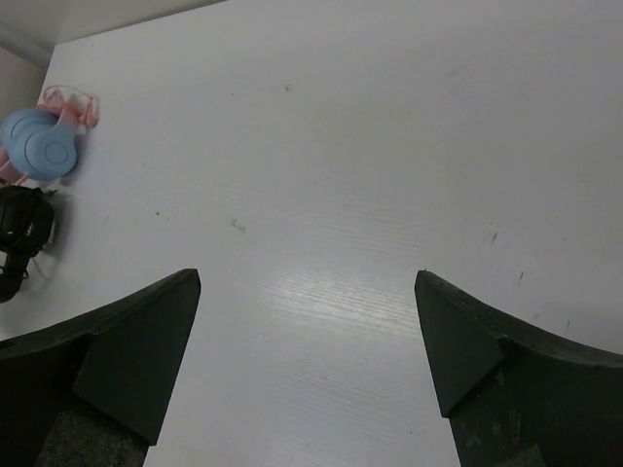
Straight-line distance, the surface at [281, 242] to the surface at [238, 51]: 268 millimetres.
Straight-line distance, the surface at [604, 330] to the surface at [31, 384]: 315 millimetres.
Straight-line distance, the surface at [534, 258] to the surface at [557, 424]: 258 millimetres.
In camera coordinates, the surface at [534, 258] has a depth of 288 millimetres.
From where the picture was taken, the surface at [238, 51] is about 488 millimetres away.
The z-distance from the camera to the surface at [557, 424] is 62 millimetres.
The surface at [281, 242] has a depth from the camera of 396 millimetres.
The surface at [126, 306] is at a depth of 101 millimetres.
